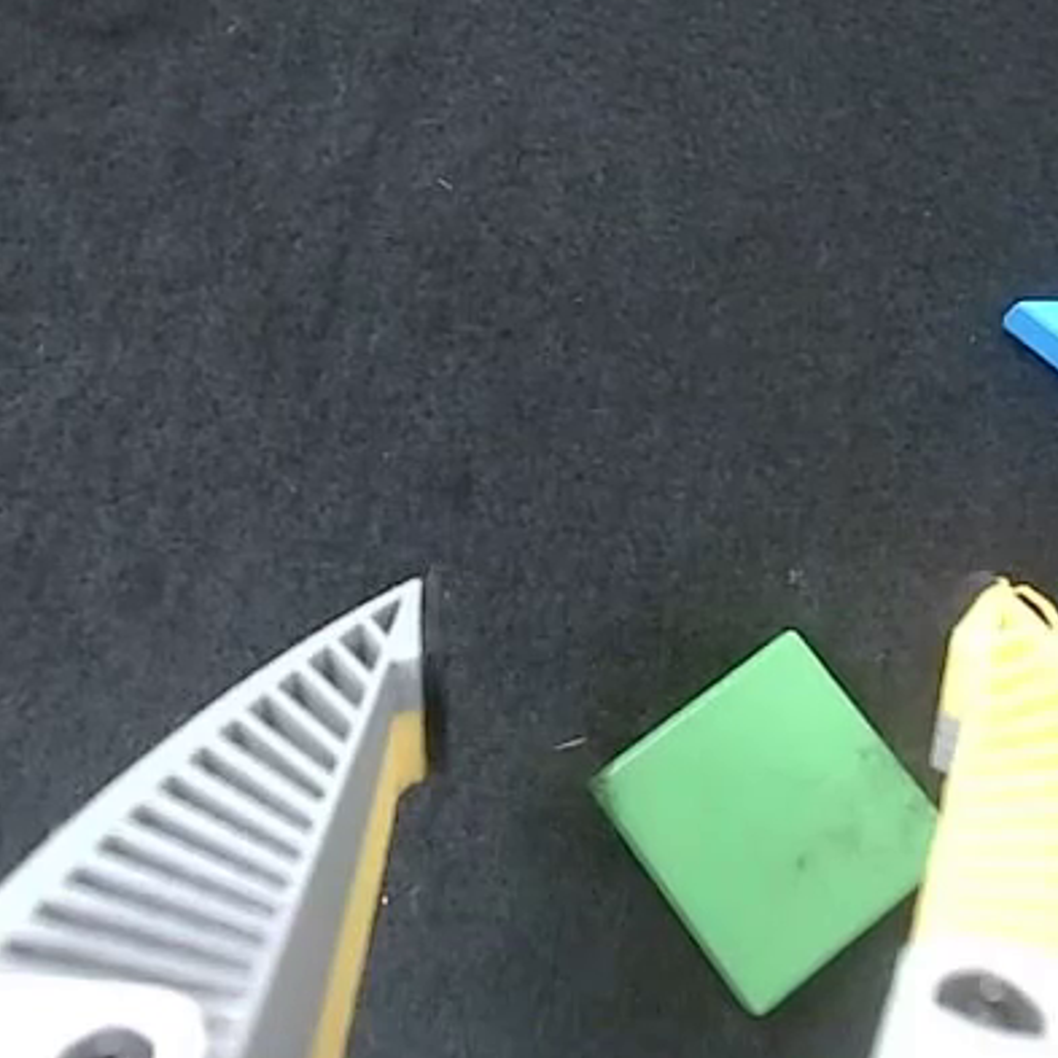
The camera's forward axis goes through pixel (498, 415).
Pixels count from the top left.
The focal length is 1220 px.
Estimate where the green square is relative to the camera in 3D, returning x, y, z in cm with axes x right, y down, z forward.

(3.5, 5.1, 16.0)

